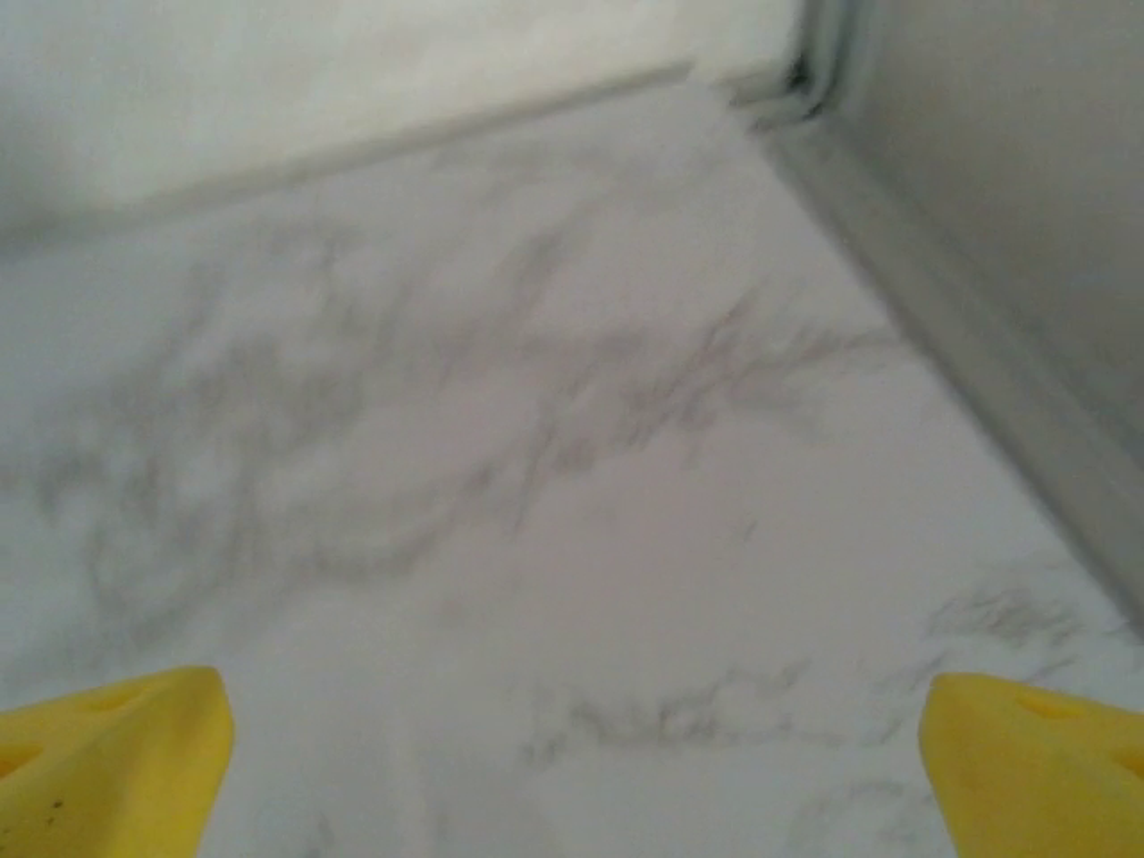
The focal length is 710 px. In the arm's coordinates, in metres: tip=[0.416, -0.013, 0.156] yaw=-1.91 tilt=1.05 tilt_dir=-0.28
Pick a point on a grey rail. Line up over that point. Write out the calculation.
Grey rail: at (966, 342)
Spot straight below the gripper: (625, 833)
Offset right in the picture: about 0.165 m
Offset up in the picture: about 0.202 m
Picture right, in the arm's axes = (cos(yaw), sin(yaw)) = (cos(-1.91), sin(-1.91)) = (-0.333, -0.943)
Picture up, in the arm's axes = (-sin(yaw), cos(yaw)) = (0.943, -0.333)
Move = offset right * picture right + offset up * picture up = 0.165 * (-0.333, -0.943) + 0.202 * (0.943, -0.333) = (0.136, -0.223) m
Target = tip + move = (0.416, -0.013) + (0.136, -0.223) = (0.552, -0.236) m
Length of the move = sqrt(0.136^2 + (-0.223)^2) = 0.261 m
Lined up already (within 0.02 m)? 0.261 >= 0.02, so no
